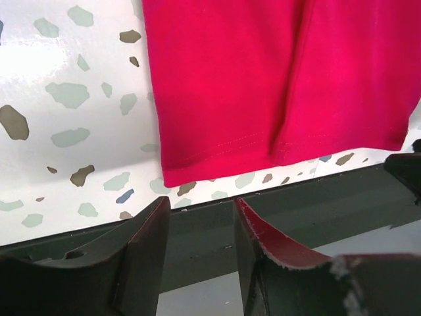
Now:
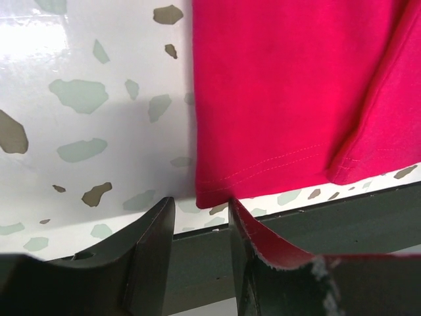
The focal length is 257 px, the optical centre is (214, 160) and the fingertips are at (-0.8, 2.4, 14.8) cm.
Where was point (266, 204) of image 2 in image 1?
[225, 187]
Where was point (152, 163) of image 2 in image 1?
[125, 149]
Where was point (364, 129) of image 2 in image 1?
[290, 118]
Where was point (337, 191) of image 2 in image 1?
[288, 176]
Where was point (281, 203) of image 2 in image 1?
[239, 186]
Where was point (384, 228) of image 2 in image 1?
[338, 212]
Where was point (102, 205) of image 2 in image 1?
[86, 186]
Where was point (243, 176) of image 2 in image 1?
[201, 160]
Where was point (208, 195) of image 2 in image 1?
[174, 176]
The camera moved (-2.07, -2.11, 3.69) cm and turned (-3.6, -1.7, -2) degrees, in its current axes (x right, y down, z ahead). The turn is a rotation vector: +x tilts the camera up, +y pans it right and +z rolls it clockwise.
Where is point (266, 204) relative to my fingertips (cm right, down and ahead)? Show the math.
In image 1: (225, 187)
Lens distortion: small
Without the rotation = (225, 187) rotated by (3.6, 1.7, 2) degrees = (232, 171)
Parallax in x = 232 − 266 = -34 px
Pixels from centre = 232 − 214 = 18 px
Depth = (focal length × move right − pixels from centre × move ahead) ÷ parallax = (257 × (-2.07) − 18 × 3.69) ÷ (-34) = (-531.99 − 66.42) ÷ (-34) = -598.41 ÷ (-34) = 17.6 cm
Right of the camera = (x − centre x) × depth ÷ focal length = (266 − 214) × 17.6 ÷ 257 = 3.6 cm
Down from the camera = (y − centre y) × depth ÷ focal length = (204 − 160) × 17.6 ÷ 257 = 3.0 cm
Offset = (right, down, depth) − fingertips = (3.6, 3.0, 17.6) − (-0.8, 2.4, 14.8) = (4.4, 0.6, 2.8) cm
Is that point where the fingertips would close? no
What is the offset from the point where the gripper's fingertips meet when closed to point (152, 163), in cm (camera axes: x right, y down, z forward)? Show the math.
In image 1: (125, 149)
Lens distortion: small
Without the rotation = (125, 149) rotated by (3.6, 1.7, 2) degrees = (134, 130)
Parallax in y = 130 − 163 = -33 px
Pixels from centre = 130 − 160 = -30 px
Depth = (focal length × move down − pixels from centre × move ahead) ÷ parallax = (257 × (-2.11) − (-30) × 3.69) ÷ (-33) = (-542.27 − (-110.7)) ÷ (-33) = -431.57 ÷ (-33) = 13.1 cm
Right of the camera = (x − centre x) × depth ÷ focal length = (152 − 214) × 13.1 ÷ 257 = -3.2 cm
Down from the camera = (y − centre y) × depth ÷ focal length = (163 − 160) × 13.1 ÷ 257 = 0.2 cm
Offset = (right, down, depth) − fingertips = (-3.2, 0.2, 13.1) − (-0.8, 2.4, 14.8) = (-2.4, -2.2, -1.7) cm
Is that point where the fingertips would close? no
